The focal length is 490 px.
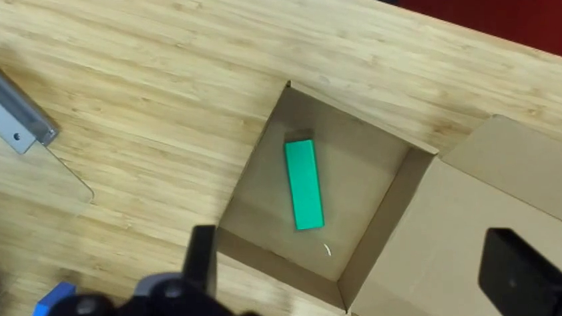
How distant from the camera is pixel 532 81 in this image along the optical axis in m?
0.500

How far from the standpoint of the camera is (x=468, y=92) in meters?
0.500

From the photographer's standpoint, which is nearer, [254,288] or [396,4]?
[254,288]

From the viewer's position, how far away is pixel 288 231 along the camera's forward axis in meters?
0.515

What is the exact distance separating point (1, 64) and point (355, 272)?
41.5 centimetres

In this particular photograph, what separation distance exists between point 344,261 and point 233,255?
13.0cm

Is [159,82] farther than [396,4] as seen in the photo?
No

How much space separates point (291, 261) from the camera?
1.699 ft

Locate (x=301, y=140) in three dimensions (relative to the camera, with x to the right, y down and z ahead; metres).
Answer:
(0.020, -0.018, 0.501)

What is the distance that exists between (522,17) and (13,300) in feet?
4.262

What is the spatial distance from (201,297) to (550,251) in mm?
386

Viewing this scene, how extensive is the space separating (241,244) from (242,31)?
0.700ft

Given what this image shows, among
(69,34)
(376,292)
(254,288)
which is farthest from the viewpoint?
(254,288)

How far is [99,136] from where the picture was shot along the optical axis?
0.502 meters

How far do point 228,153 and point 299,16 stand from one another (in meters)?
0.152

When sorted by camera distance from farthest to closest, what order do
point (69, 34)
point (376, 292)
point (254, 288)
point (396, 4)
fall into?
point (396, 4) > point (254, 288) > point (69, 34) > point (376, 292)

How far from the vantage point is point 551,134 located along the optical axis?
0.506 meters

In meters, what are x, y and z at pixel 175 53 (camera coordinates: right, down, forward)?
(-0.105, -0.104, 0.489)

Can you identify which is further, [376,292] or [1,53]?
[1,53]

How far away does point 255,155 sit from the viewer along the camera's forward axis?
0.503 m

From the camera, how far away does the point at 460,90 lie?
1.640 ft

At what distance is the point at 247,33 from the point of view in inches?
19.23

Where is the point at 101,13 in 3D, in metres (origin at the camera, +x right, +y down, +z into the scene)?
(-0.177, -0.142, 0.483)
